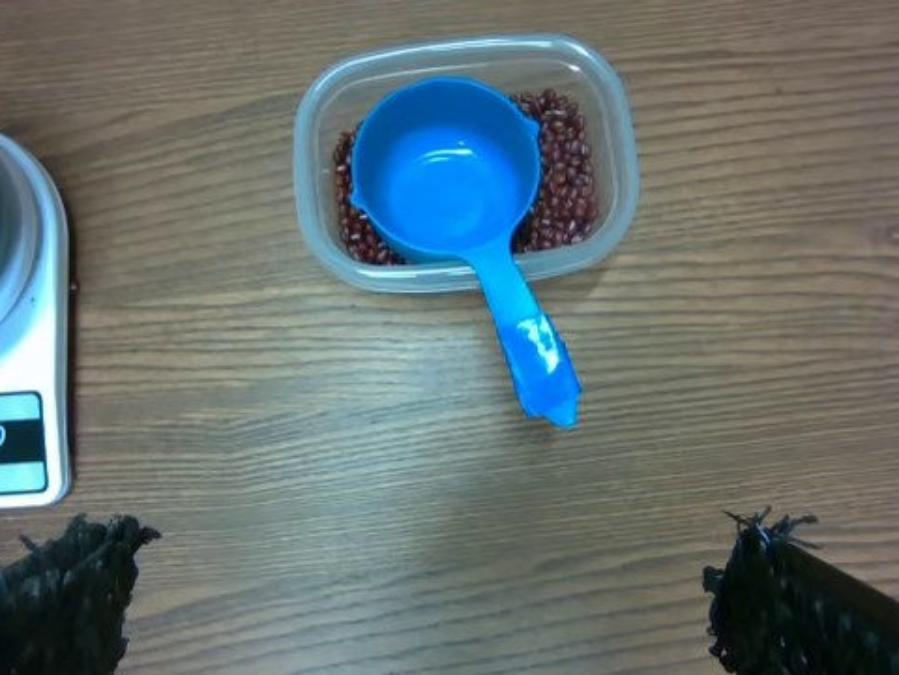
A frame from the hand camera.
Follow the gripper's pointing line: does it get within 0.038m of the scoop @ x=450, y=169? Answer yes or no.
Yes

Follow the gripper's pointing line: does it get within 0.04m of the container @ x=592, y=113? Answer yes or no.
No

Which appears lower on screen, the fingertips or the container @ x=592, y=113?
The fingertips are lower in the picture.

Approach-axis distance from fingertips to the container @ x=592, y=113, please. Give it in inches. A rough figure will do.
I'd say 10in.

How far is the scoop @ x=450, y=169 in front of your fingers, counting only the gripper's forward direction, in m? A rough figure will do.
About 0.26m.

